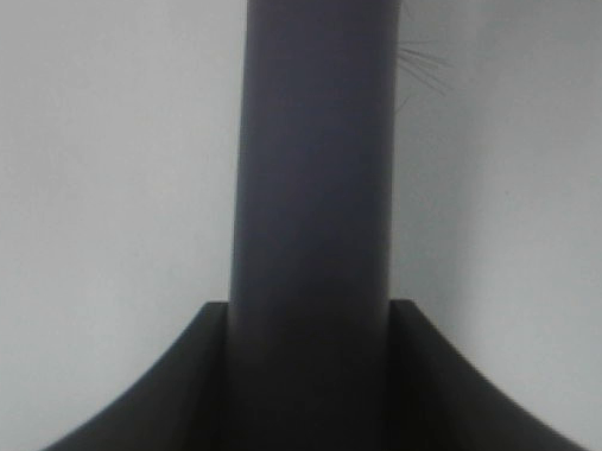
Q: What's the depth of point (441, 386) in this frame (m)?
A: approximately 0.086 meters
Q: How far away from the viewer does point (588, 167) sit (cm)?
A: approximately 21.7 centimeters
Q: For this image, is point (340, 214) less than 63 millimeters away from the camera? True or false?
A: false
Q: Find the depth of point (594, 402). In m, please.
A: approximately 0.243 meters
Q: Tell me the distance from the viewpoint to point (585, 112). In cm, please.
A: approximately 21.1 centimeters
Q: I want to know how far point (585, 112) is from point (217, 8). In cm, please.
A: approximately 13.6 centimeters
